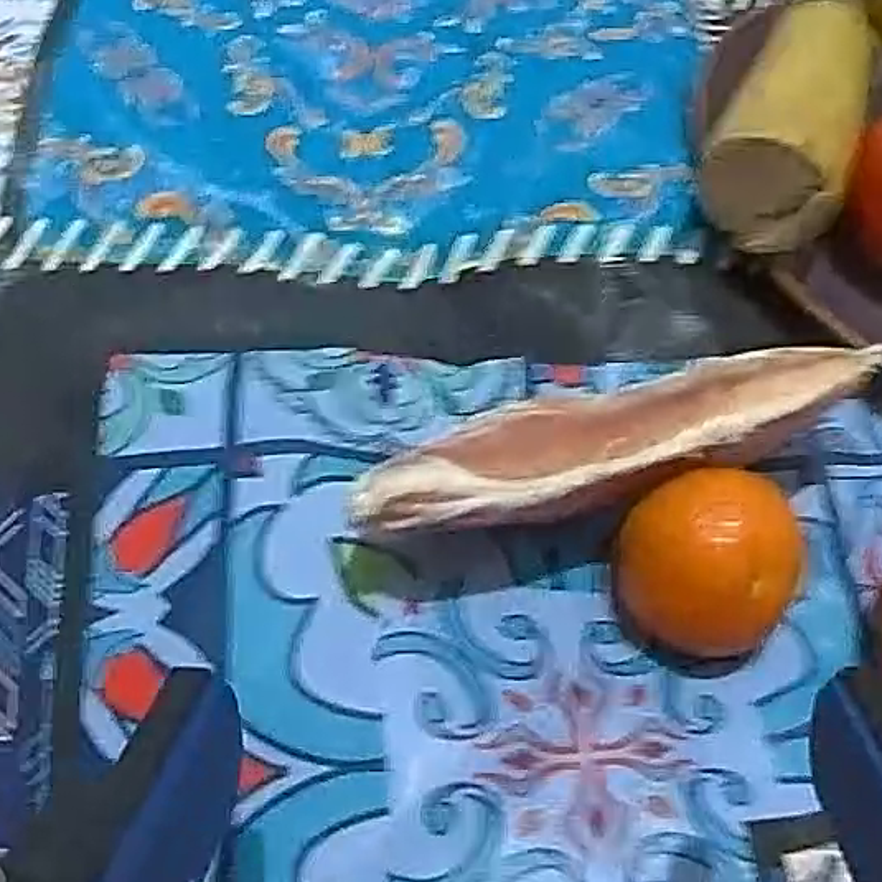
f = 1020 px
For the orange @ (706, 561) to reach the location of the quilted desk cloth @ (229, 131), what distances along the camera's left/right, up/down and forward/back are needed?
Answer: 11.4cm left; 10.5cm up; 7.6cm forward
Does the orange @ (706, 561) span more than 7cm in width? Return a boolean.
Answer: False
